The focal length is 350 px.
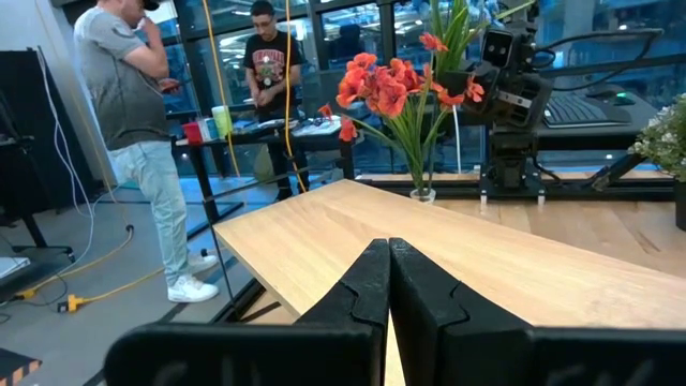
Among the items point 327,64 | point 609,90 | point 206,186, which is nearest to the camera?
point 609,90

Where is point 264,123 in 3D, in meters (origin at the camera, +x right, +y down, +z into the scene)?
(-0.580, -0.512, 2.452)

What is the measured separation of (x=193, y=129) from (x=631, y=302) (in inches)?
96.62

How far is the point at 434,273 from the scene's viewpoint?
7.8 cm

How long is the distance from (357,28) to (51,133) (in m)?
3.179

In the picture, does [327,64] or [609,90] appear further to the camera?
[327,64]

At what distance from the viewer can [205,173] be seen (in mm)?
2898

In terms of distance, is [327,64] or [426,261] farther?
[327,64]

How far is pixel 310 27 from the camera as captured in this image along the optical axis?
11.339 ft

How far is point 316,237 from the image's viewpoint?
0.346 metres

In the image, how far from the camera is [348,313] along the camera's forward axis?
0.062 meters

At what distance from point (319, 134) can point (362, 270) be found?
201.3 cm

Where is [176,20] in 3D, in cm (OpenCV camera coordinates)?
(-176.0, -181.6, 355.9)

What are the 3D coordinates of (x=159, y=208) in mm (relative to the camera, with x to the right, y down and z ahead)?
(-958, 63, 1768)

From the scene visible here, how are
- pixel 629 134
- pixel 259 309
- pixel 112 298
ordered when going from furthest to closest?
pixel 112 298 > pixel 629 134 > pixel 259 309

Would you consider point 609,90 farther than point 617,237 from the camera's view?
Yes

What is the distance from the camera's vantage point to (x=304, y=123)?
2438mm

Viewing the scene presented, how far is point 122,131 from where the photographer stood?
1584mm

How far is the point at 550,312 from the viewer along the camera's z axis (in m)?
0.207

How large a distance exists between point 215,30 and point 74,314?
2.886 m

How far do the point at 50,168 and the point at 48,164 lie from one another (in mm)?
45

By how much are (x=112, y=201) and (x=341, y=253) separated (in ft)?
14.326

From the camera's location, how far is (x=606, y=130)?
879 millimetres
